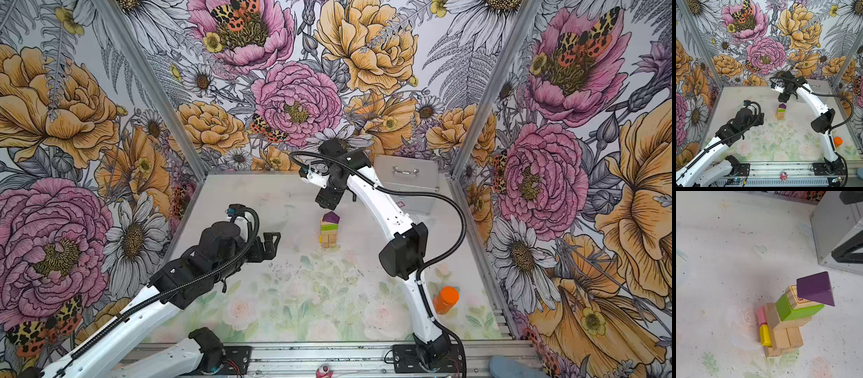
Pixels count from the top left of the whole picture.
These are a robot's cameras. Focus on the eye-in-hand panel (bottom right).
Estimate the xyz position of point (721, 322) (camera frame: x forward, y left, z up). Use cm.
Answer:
(37.3, 8.3, -6.2)

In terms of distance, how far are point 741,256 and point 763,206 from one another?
0.18m

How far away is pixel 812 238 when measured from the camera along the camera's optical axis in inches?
23.57

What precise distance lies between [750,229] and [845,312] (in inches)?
10.59

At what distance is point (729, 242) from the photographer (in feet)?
1.56

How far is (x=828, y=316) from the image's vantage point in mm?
483

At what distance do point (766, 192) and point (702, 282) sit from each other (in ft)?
1.18

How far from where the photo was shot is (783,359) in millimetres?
386

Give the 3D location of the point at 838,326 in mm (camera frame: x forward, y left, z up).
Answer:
(479, -136, -82)

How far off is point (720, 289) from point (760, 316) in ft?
0.29

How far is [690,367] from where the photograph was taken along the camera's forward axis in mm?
312

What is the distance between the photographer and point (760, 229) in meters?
0.54

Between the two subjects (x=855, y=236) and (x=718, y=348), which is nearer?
(x=855, y=236)

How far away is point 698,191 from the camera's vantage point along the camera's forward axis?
52.0 cm

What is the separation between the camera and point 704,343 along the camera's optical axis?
1.120ft
